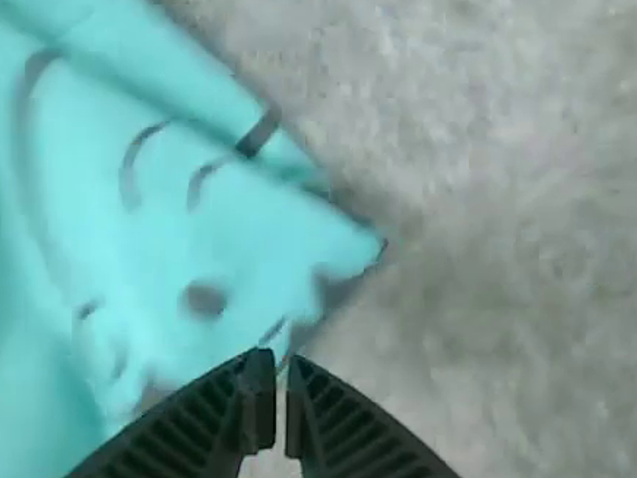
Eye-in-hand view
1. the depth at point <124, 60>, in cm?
15.3 centimeters
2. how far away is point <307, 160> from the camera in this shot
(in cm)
16.2 centimeters
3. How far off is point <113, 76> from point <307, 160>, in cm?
4.9 centimeters
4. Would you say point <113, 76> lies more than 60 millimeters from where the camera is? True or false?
true
